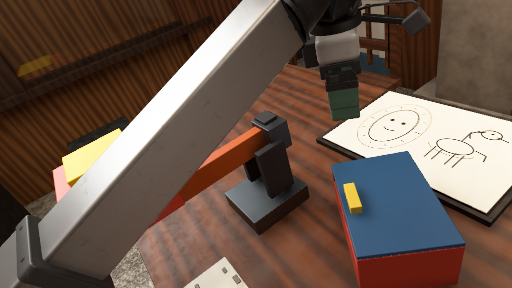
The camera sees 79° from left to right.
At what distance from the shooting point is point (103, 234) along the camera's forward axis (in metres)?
0.291

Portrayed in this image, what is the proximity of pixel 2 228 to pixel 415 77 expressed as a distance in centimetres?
308.0

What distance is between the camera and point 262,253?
758mm

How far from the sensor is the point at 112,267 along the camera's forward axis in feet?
1.011

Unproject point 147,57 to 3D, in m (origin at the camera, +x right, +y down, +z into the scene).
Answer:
(-0.964, -0.769, 2.758)

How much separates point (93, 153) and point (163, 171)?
1.165 ft

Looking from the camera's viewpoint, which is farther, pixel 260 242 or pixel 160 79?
pixel 160 79

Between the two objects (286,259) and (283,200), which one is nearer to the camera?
(286,259)

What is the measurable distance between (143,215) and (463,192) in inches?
28.81

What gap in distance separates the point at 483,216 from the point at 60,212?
780 mm

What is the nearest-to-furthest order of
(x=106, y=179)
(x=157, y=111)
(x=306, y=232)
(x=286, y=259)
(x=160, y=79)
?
(x=106, y=179)
(x=157, y=111)
(x=286, y=259)
(x=306, y=232)
(x=160, y=79)

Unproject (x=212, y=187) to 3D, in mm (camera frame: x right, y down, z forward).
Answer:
(-141, 141, 1008)

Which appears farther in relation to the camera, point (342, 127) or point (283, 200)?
point (342, 127)

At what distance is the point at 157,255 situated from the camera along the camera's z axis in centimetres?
83.7

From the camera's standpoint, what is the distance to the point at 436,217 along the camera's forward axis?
22.46 inches

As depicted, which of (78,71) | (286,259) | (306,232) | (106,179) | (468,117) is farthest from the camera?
(78,71)

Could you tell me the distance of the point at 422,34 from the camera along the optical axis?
226.1 cm

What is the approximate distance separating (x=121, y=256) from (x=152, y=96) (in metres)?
2.785

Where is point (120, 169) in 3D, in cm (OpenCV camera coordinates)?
(-12.5, 2.3, 28.6)

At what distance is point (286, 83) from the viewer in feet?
4.900

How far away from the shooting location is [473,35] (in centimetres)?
171.2

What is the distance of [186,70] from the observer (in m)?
0.333

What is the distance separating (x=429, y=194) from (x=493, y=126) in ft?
1.461
